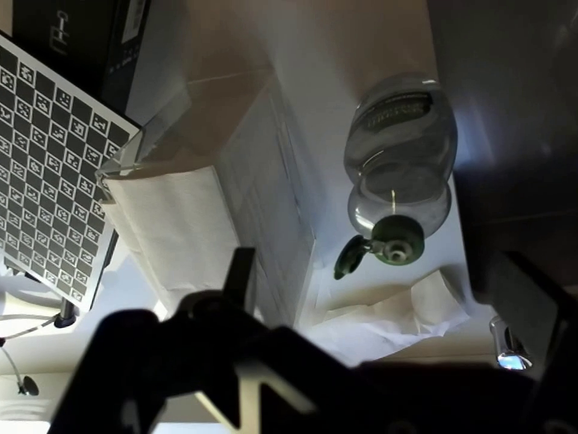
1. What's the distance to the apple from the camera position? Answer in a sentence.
No apple in view, so I can't say.
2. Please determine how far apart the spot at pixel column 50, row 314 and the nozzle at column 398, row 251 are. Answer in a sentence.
The direct distance between the spot at pixel column 50, row 314 and the nozzle at column 398, row 251 works out to 70.2 cm.
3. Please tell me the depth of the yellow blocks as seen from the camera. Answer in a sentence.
I don't see any yellow blocks in this image.
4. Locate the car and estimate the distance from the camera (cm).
I don't see the car anywhere in the frame.
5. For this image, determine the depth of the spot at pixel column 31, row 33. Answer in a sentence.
The distance between the lens and the spot at pixel column 31, row 33 is 38.7 cm.
